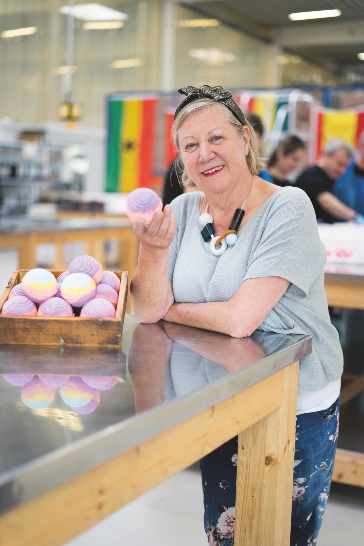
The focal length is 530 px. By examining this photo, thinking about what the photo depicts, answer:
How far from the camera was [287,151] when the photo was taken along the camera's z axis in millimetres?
3570

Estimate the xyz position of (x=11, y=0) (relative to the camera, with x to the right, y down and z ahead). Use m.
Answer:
(-2.64, -4.21, 8.23)

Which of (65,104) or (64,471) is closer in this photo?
(64,471)

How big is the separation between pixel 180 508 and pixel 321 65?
47.0ft

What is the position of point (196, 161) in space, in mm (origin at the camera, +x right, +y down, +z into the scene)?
(36, -282, 1343)

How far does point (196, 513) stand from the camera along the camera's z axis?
2.02 meters

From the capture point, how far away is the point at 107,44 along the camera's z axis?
32.1ft

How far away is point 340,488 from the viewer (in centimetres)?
226

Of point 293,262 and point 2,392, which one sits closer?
point 2,392

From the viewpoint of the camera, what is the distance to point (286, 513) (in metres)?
1.23

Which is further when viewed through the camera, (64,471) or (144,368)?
(144,368)

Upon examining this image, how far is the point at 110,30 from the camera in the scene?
9.76 meters

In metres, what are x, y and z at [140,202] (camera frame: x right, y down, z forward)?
(-0.09, -0.15, 1.12)

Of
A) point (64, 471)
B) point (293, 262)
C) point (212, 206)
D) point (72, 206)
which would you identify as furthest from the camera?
point (72, 206)

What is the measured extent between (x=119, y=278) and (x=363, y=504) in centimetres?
152

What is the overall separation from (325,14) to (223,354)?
11.4m

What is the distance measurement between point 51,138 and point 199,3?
4.47 meters

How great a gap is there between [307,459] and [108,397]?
725 millimetres

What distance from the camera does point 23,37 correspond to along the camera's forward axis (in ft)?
27.8

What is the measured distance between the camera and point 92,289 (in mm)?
1115

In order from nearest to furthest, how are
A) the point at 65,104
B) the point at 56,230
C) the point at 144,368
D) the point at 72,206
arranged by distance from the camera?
the point at 144,368 → the point at 56,230 → the point at 65,104 → the point at 72,206

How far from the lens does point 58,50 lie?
898 centimetres

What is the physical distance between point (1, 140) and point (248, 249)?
6.80 m
